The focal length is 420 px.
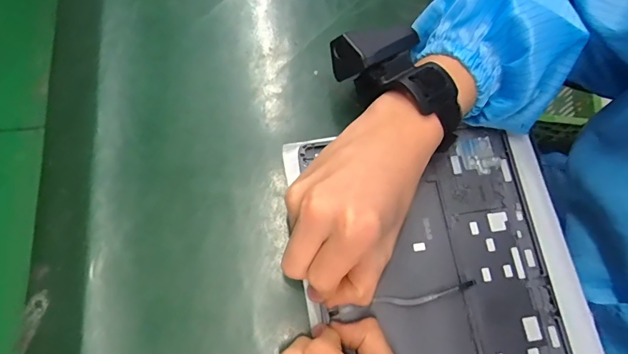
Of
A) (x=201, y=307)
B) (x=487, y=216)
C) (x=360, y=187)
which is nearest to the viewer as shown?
(x=360, y=187)

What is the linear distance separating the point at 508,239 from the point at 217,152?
0.762 ft

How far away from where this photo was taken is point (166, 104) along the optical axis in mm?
331

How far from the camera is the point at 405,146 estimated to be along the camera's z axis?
0.910ft

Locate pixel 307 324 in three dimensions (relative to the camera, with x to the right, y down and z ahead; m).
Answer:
(-0.004, 0.104, 0.297)

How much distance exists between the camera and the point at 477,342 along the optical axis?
0.30 m

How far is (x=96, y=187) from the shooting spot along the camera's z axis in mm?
307

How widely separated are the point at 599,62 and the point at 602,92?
0.096 feet

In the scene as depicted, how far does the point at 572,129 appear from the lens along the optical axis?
90.3cm

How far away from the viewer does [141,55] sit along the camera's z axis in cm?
34.3

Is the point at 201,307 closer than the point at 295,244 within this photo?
No

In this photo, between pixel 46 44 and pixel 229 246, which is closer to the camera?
pixel 229 246

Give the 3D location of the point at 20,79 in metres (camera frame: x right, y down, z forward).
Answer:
(-0.239, -0.080, 0.343)

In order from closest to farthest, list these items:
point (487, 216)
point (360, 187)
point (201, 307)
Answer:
point (360, 187)
point (201, 307)
point (487, 216)

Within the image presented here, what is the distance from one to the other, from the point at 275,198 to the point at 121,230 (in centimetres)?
11.2

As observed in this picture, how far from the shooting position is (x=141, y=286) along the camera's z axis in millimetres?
289

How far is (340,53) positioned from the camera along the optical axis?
0.987 ft

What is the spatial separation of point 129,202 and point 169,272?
0.06 m

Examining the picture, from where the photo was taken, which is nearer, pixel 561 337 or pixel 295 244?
pixel 295 244

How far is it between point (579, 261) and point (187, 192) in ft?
1.10

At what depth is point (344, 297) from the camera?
27.8 cm

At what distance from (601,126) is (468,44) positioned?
142mm

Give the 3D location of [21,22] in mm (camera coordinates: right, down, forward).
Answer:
(-250, -131, 358)
